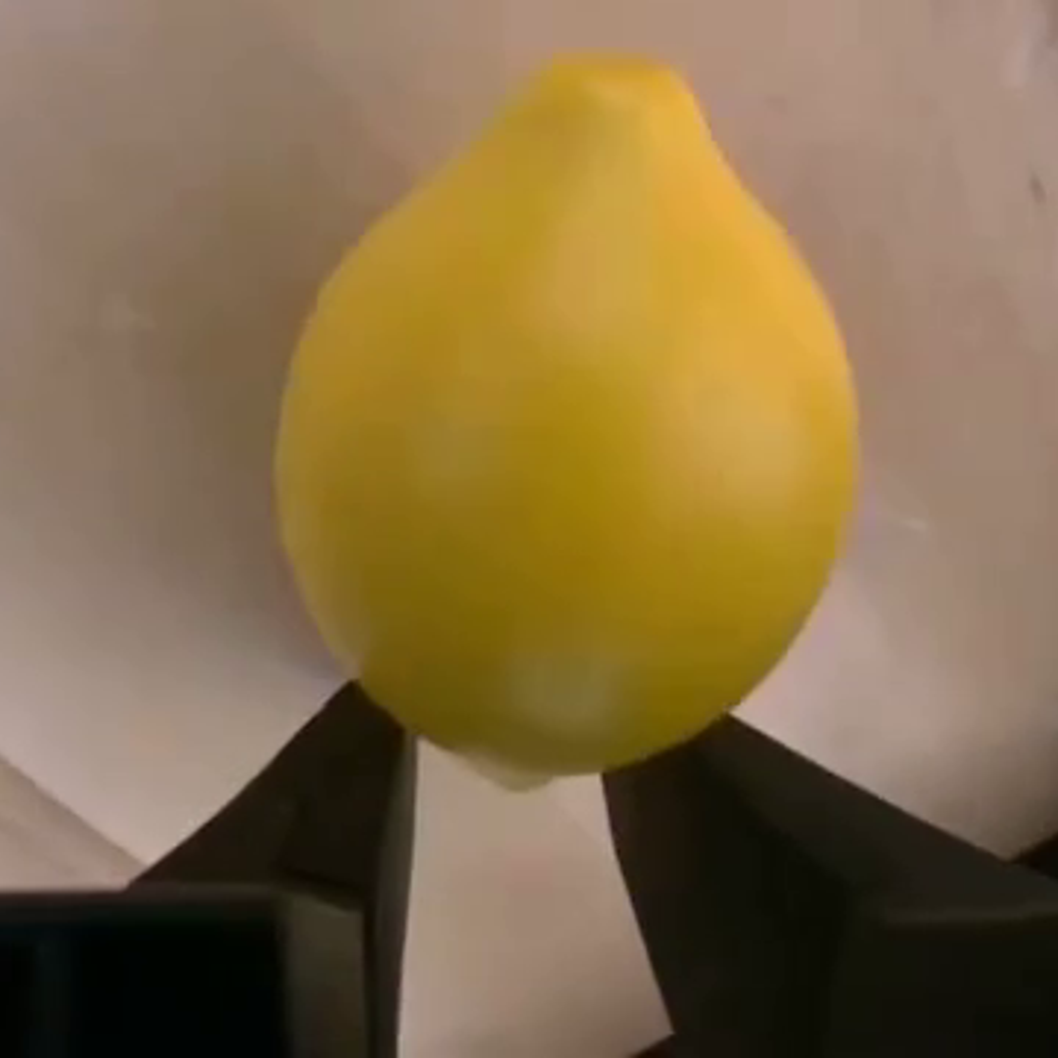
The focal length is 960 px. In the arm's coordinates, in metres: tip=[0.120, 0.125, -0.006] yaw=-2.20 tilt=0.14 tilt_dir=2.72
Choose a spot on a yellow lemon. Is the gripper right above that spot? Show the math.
Yellow lemon: at (565, 459)
Spot straight below the gripper: (486, 646)
Gap right in the picture ≈ 0.000 m
Gap up in the picture ≈ 0.043 m
Picture right, in the arm's axes = (cos(yaw), sin(yaw)) = (cos(-2.20), sin(-2.20)) = (-0.589, -0.808)
Picture up, in the arm's axes = (-sin(yaw), cos(yaw)) = (0.808, -0.589)
Move = gap right × picture right + gap up × picture up = 0.000 × (-0.589, -0.808) + 0.043 × (0.808, -0.589) = (0.035, -0.025) m
Target = tip + move = (0.120, 0.125) + (0.035, -0.025) = (0.155, 0.100) m
Distance to move = √(0.035² + (-0.025)²) = 0.043 m
Lined up (within 0.02 m)? 0.043 ≥ 0.02, so no
